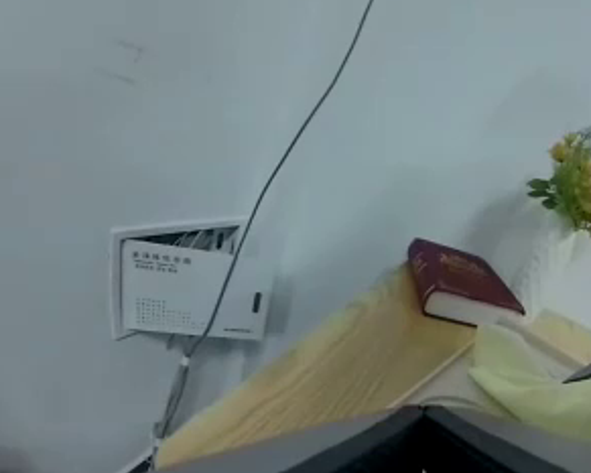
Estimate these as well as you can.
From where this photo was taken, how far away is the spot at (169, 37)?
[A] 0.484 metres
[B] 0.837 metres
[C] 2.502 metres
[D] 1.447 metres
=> [A] 0.484 metres
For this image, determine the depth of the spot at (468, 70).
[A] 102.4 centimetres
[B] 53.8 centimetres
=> [B] 53.8 centimetres
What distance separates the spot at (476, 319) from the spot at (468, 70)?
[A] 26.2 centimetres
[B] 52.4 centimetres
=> [B] 52.4 centimetres
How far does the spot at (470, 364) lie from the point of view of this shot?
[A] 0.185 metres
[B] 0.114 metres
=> [A] 0.185 metres
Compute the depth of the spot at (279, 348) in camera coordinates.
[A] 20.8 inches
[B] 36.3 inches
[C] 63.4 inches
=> [B] 36.3 inches
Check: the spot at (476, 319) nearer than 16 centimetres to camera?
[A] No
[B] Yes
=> [A] No
